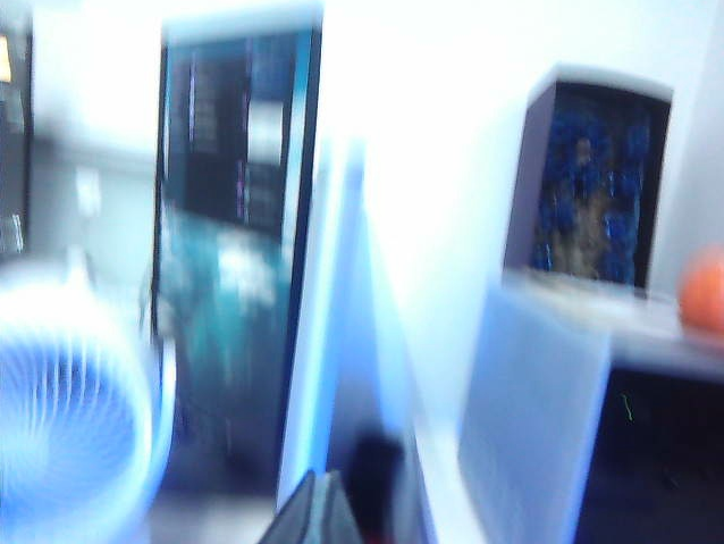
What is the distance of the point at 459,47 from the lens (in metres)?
0.94

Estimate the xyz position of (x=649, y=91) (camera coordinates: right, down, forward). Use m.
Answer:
(0.489, -0.307, 0.872)

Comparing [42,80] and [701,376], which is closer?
[701,376]

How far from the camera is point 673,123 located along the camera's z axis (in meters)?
0.96

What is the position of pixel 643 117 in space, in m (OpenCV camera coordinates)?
(0.482, -0.264, 0.876)

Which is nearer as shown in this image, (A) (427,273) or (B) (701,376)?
(B) (701,376)

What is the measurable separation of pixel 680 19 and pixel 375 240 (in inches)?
27.13

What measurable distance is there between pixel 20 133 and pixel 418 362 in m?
0.84

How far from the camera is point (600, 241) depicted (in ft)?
2.87

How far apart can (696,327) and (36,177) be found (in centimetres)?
106.4

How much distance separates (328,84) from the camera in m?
0.94

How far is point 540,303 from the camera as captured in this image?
0.51 metres

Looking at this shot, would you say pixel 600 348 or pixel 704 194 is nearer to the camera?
pixel 600 348

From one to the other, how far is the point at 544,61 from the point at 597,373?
0.74 meters

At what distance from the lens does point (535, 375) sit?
0.48 m

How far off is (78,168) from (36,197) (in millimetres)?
98

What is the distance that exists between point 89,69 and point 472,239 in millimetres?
768

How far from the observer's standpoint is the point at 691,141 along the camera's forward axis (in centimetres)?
94.6

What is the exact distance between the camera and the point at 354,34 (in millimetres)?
928

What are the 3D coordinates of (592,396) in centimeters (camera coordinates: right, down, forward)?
(17.0, 9.2, 37.8)

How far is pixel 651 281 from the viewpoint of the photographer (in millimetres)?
1008
